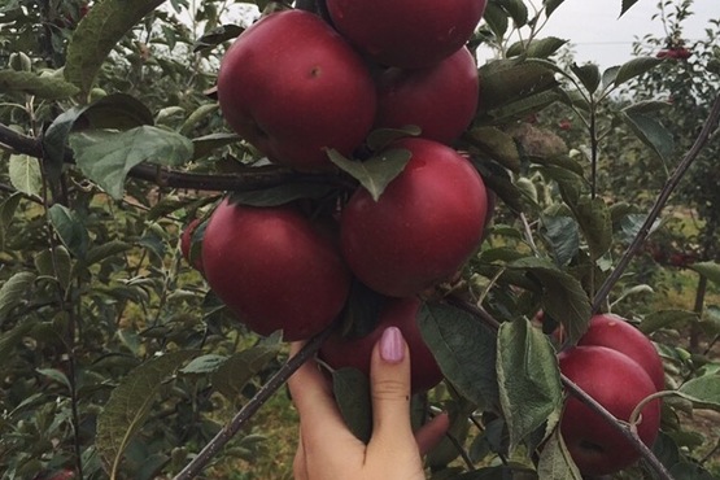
- How much jaw opening does the red apple at pixel 296,90 require (inches)? Return JSON.
- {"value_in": 3.1}
- Give me the range from the camera to the green leaf at pixel 527,379. Use inches. Return JSON.
- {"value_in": 22.1}
